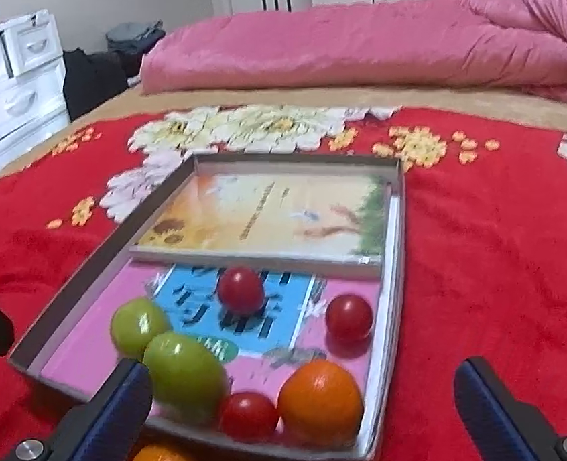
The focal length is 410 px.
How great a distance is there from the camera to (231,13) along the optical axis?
125.25 inches

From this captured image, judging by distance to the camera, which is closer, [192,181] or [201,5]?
[192,181]

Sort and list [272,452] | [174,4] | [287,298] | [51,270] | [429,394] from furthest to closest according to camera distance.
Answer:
[174,4] → [51,270] → [287,298] → [429,394] → [272,452]

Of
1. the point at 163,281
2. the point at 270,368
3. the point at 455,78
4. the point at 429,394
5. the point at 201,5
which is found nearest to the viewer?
the point at 429,394

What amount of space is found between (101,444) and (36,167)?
60.6 cm

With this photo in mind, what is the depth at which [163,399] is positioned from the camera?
0.591 ft

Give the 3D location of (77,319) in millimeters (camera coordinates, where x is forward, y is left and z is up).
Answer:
(274, 154, -65)

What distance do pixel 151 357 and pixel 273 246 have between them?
146mm

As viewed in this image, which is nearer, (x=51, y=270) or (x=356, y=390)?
(x=356, y=390)

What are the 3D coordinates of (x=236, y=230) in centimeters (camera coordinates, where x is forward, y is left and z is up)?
(33.8, 3.9, 0.0)

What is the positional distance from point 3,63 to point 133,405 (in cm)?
158.1

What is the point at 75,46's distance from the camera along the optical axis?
1873 mm

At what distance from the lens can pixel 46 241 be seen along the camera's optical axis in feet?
1.201

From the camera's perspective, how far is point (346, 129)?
0.492 m

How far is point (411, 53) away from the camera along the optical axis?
2.162 ft

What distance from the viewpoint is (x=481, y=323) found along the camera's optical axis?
23.0cm

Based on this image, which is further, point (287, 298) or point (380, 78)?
point (380, 78)

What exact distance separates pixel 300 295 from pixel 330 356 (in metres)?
0.057

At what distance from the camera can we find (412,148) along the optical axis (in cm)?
43.3

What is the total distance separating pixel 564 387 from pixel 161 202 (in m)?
0.363

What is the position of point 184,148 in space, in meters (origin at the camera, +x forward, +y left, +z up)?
(0.506, 0.126, 0.105)

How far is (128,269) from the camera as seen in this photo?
323 mm

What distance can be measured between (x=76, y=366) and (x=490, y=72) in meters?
0.739
